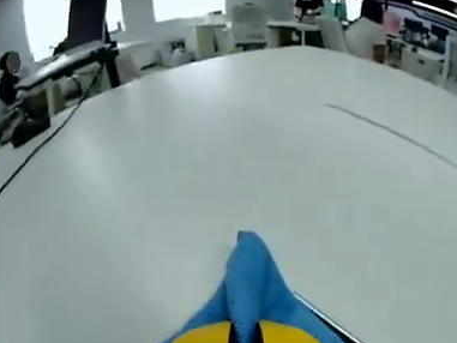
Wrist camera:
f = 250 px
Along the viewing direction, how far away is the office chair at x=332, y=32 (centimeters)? 138.7 cm.
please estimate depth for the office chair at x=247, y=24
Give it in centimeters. 263.9 cm.
